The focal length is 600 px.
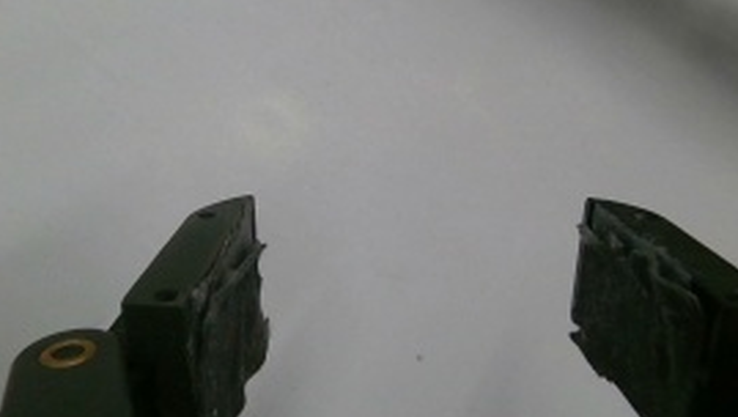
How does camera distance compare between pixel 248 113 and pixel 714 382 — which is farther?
pixel 248 113

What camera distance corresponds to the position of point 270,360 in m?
0.16

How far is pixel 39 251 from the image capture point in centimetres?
15.3

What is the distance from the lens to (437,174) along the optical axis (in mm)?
213

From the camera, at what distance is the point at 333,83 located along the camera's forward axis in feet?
0.71

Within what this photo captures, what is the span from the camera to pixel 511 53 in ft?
0.86

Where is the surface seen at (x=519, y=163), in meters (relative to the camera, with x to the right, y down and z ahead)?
(0.058, -0.017, 0.230)

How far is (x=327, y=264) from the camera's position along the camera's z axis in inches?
7.08

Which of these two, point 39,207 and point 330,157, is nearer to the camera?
point 39,207

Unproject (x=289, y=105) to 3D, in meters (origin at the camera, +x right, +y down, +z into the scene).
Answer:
(-0.027, -0.035, 0.206)

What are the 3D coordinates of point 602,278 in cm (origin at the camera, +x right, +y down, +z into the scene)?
(3.8, 1.1, 9.7)

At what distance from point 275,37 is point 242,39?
13mm

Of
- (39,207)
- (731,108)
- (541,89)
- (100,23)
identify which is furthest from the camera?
(731,108)

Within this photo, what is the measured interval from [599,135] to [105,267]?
0.20 metres

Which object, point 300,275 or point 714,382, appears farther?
point 300,275

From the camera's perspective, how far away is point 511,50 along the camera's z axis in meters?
0.26

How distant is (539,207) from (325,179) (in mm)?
82

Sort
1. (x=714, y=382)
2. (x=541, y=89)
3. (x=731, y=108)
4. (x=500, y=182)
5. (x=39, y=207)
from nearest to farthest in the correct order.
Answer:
(x=714, y=382) → (x=39, y=207) → (x=500, y=182) → (x=541, y=89) → (x=731, y=108)

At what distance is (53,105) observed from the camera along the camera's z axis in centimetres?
17.5

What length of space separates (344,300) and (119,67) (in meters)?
0.10

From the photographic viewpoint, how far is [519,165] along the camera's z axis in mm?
229

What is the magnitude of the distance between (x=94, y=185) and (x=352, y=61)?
0.10m

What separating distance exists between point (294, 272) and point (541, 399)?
8.5 centimetres
